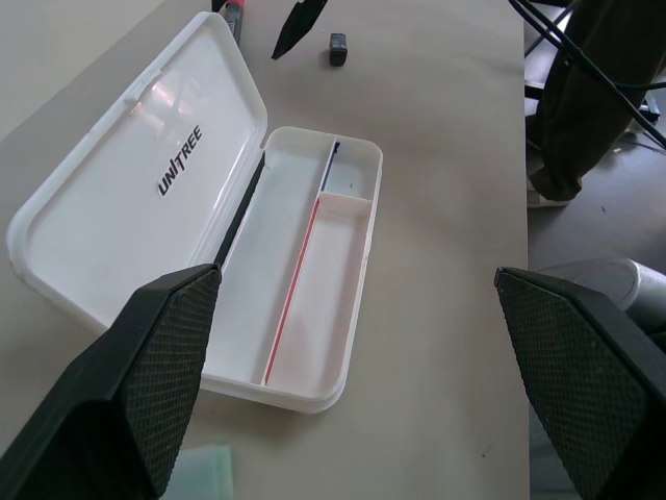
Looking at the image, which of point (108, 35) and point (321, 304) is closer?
point (321, 304)

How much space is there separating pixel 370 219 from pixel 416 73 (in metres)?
0.19

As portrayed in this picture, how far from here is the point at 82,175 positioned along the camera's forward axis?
0.532 feet

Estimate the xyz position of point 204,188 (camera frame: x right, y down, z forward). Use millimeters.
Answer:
(-74, -37, 239)

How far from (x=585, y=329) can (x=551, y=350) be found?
0.01 m

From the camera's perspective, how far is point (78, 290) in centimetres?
16.0

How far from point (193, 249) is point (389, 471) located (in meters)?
0.15

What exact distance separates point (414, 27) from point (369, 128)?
0.18 meters

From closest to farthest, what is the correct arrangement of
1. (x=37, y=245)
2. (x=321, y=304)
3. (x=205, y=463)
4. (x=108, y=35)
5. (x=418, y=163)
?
(x=37, y=245) → (x=205, y=463) → (x=321, y=304) → (x=418, y=163) → (x=108, y=35)

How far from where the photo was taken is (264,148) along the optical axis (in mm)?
291

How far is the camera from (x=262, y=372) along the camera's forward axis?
20.5 cm

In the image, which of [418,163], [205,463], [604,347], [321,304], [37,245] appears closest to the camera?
[604,347]

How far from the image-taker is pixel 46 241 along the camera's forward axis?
147 millimetres

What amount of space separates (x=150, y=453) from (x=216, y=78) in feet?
0.78

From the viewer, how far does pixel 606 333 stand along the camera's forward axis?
65mm

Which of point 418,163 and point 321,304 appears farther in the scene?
point 418,163

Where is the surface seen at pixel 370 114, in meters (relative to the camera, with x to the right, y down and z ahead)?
(0.032, -0.112, 0.336)

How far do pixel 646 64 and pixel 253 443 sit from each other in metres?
1.14

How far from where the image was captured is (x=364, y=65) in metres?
0.38

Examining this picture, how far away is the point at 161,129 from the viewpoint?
0.21 m

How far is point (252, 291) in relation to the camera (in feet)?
0.76

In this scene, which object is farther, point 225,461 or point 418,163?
point 418,163

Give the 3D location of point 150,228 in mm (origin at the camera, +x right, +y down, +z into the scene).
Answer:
(-88, -11, 198)
